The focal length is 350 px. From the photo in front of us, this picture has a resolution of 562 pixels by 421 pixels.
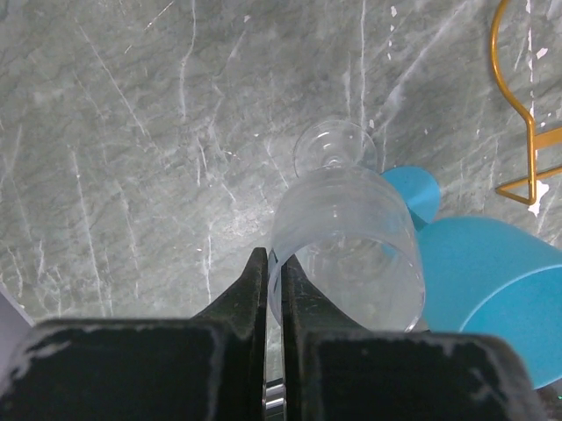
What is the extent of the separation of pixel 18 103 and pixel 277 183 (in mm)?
208

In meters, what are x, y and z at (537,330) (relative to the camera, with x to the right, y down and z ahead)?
(0.152, 0.069, 0.200)

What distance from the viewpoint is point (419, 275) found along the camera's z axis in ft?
0.440

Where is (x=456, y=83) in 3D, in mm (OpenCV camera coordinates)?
(143, -105, 277)

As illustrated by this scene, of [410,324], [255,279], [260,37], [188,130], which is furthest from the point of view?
[188,130]

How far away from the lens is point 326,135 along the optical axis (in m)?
0.287

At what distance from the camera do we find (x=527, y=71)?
0.912ft

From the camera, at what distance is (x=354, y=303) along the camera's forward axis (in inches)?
5.97

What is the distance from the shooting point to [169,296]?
34.0cm

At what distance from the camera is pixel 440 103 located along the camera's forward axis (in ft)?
0.929

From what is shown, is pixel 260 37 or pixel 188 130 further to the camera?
pixel 188 130

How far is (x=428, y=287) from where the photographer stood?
0.625ft

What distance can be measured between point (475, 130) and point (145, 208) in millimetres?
295

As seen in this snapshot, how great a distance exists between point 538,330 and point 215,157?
0.251 meters

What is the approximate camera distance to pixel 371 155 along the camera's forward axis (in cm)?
29.7

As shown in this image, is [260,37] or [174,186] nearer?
[260,37]

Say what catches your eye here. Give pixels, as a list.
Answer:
- clear wine glass [347,231]
- held glass [351,210]
